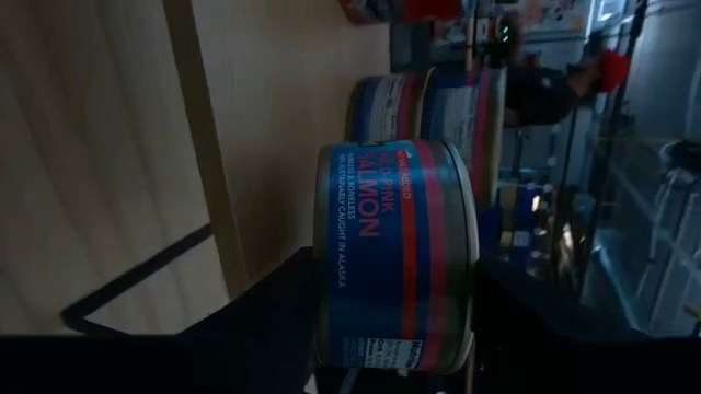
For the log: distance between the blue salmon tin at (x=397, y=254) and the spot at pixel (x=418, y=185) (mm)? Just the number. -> 21
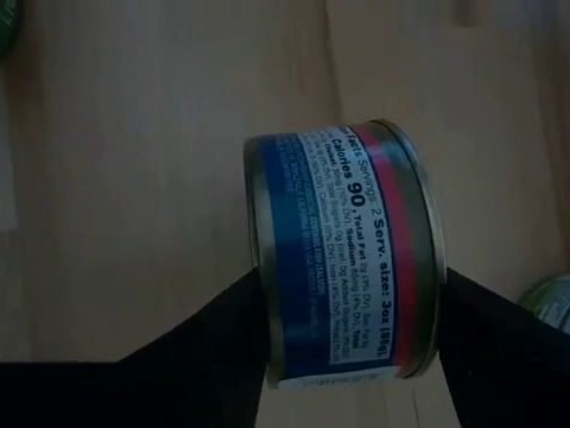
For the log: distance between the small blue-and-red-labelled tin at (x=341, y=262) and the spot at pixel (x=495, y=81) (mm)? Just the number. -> 169
